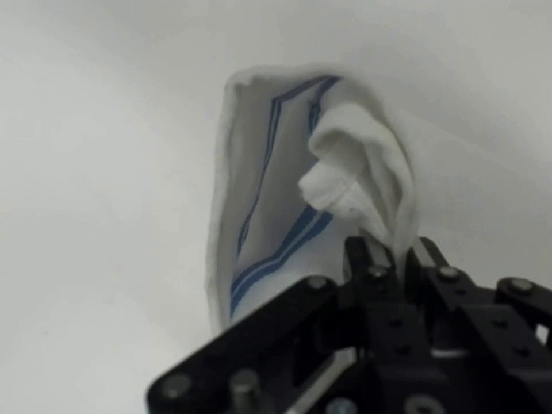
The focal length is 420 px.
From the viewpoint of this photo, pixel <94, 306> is 31.4 cm away.
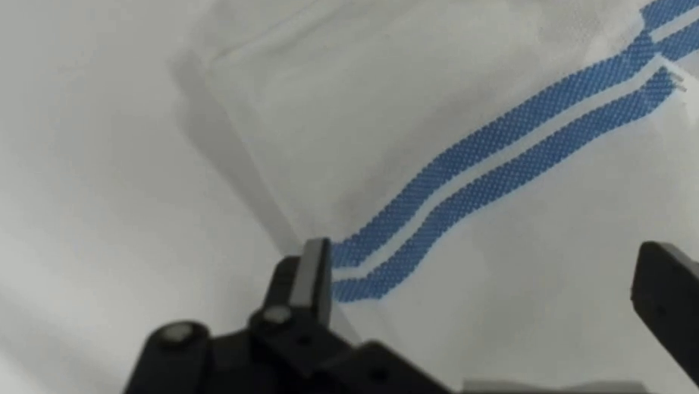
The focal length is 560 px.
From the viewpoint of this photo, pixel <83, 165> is 18.6 cm away.
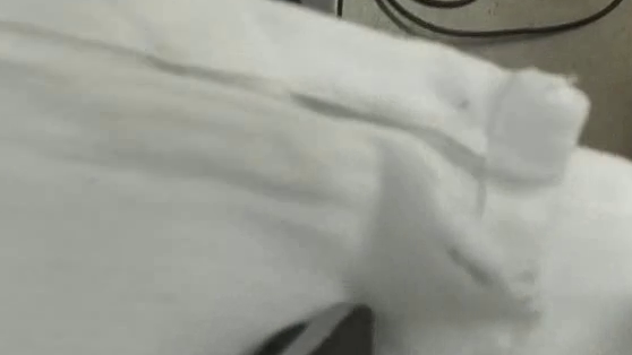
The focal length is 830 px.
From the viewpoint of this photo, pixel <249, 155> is 14.9 cm away.
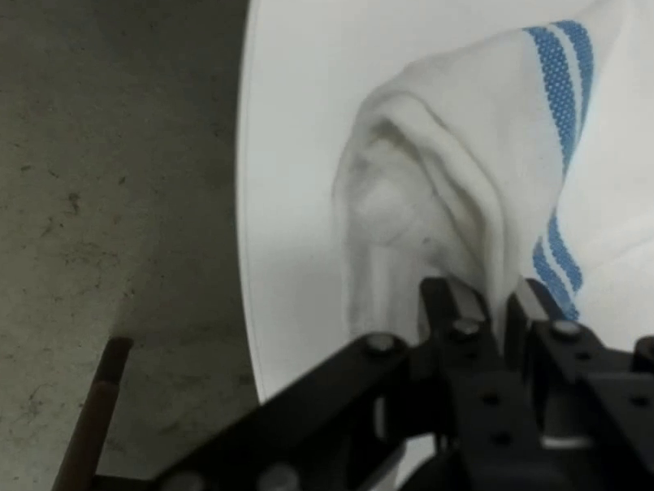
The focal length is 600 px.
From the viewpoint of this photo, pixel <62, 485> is 64.5 cm away.
